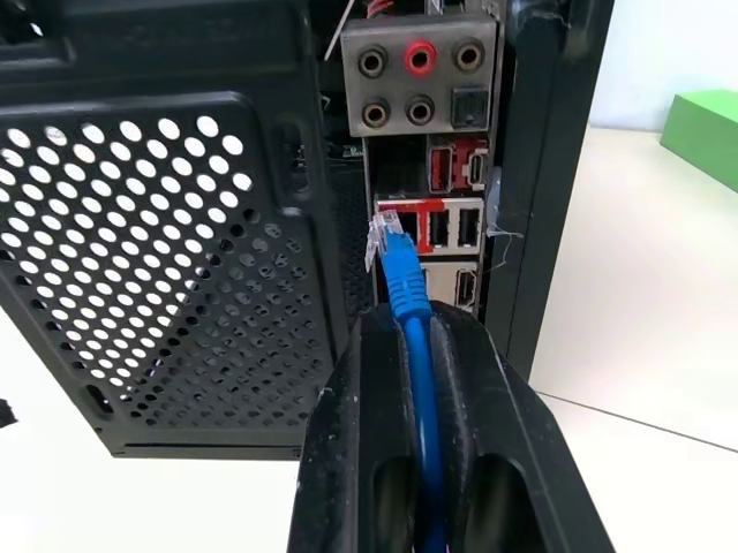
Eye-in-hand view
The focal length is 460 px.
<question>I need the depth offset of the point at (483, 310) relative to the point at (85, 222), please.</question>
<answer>~2.1cm</answer>
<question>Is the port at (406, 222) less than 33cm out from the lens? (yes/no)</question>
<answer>Yes</answer>
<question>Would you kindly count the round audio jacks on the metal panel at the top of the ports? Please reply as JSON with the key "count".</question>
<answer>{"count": 5}</answer>
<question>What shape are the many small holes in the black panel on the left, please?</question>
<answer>The holes are round to oval in shape.</answer>
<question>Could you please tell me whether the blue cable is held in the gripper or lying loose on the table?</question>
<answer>Held in the gripper</answer>
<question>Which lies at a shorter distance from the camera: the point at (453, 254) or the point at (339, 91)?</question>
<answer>The point at (339, 91)</answer>
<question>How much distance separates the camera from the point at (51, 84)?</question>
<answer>~10.5cm</answer>
